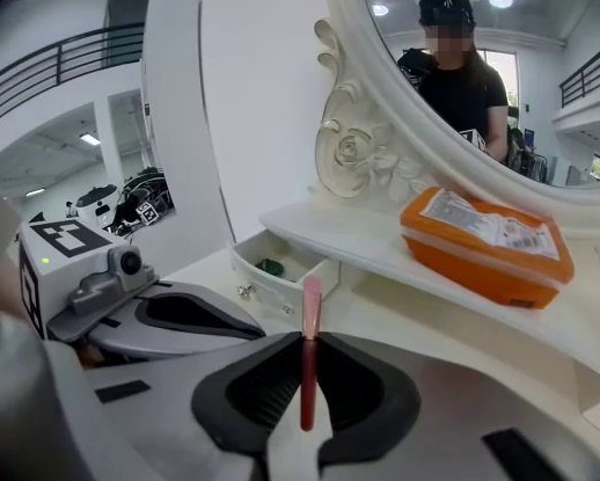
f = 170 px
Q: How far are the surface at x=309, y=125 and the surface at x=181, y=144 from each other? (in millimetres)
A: Roughly 697 mm in a straight line.
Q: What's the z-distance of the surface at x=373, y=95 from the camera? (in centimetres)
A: The camera is 18.2 cm from the surface at x=373, y=95.
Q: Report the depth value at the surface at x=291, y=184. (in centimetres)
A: 44.6 cm or so.
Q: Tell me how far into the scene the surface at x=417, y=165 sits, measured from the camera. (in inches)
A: Depth: 7.5 in.
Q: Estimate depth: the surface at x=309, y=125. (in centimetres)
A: It's roughly 33.3 cm from the lens.
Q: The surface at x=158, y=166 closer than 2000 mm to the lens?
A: yes
